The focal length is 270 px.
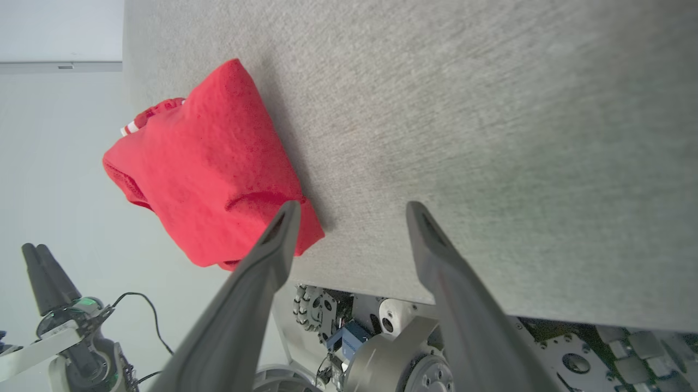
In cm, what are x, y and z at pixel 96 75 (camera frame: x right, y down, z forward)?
(-78.7, -36.9, 80.0)

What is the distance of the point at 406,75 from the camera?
0.348 ft

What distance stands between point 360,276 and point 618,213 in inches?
5.01

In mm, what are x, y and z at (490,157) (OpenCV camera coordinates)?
(52, -13, 97)

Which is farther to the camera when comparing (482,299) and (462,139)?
(462,139)

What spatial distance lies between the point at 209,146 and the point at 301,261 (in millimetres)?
113

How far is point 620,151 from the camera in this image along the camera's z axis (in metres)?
0.073

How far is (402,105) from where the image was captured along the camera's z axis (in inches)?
4.39

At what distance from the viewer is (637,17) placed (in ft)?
0.203

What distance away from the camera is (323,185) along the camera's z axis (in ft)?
0.533

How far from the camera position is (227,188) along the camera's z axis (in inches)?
5.82

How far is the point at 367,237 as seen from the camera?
0.153 m

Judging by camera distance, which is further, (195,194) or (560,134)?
(195,194)

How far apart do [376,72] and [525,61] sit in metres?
0.055

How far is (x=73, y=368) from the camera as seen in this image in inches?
10.71

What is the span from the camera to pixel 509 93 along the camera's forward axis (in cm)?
8.6

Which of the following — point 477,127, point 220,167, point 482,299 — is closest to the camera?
point 482,299

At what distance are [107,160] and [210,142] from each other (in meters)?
0.153

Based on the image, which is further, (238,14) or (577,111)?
(238,14)

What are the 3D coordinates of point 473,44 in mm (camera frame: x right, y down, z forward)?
(42, -50, 88)

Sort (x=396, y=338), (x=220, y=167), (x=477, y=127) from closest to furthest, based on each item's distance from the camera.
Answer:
(x=477, y=127) → (x=220, y=167) → (x=396, y=338)

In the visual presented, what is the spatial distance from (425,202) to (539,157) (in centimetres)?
4.7

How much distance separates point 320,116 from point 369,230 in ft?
0.223
